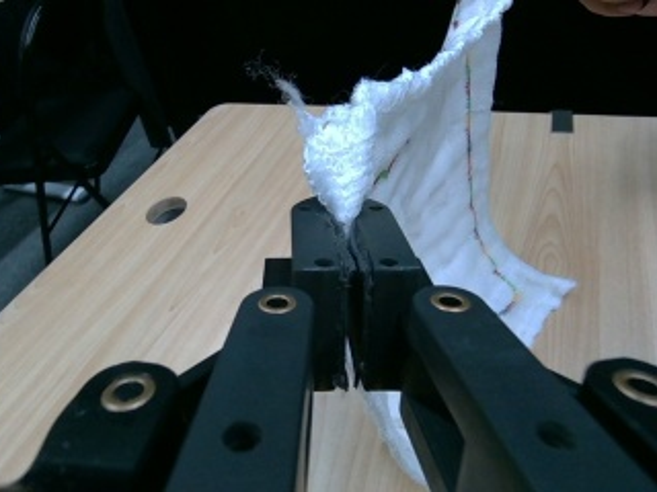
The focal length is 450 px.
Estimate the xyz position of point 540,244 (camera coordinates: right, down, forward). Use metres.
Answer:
(0.181, -0.001, 0.390)

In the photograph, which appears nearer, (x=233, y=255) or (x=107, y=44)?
(x=233, y=255)

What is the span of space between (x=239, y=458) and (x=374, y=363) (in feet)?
0.153

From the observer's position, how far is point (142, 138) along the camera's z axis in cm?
199.4

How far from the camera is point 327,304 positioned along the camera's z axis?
8.7 cm

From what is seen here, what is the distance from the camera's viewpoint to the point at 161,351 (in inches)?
14.45

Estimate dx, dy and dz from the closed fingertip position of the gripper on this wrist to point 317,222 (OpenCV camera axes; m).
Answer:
(-0.007, -0.008, -0.006)

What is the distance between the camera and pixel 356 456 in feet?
0.938

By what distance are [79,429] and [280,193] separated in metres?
0.455

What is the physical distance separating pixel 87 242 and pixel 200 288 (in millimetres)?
176

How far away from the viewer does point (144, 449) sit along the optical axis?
0.167 ft

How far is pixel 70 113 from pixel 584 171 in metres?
1.358

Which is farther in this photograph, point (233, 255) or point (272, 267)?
point (233, 255)

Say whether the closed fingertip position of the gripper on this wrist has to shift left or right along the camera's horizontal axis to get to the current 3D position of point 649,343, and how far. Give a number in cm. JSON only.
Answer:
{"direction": "right", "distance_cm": 21.5}

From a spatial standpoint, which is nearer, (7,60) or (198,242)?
(198,242)

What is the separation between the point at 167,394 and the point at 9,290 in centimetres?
176.2

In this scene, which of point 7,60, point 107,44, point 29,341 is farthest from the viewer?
point 7,60

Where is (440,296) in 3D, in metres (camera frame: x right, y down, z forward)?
(0.020, 0.009, 0.080)

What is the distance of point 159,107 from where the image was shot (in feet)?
4.607

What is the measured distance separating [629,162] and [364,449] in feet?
1.252

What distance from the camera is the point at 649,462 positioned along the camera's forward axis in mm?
54

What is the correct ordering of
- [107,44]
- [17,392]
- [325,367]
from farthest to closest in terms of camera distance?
[107,44] > [17,392] > [325,367]

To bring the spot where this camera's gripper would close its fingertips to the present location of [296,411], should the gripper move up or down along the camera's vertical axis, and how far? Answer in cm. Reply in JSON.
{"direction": "down", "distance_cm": 1.8}

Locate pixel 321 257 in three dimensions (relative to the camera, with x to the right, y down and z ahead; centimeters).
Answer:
(-0.2, 0.2, 9.0)

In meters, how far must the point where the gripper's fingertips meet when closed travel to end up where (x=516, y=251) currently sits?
0.319

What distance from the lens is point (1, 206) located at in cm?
185.6

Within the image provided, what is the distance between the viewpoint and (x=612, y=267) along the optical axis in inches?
14.28
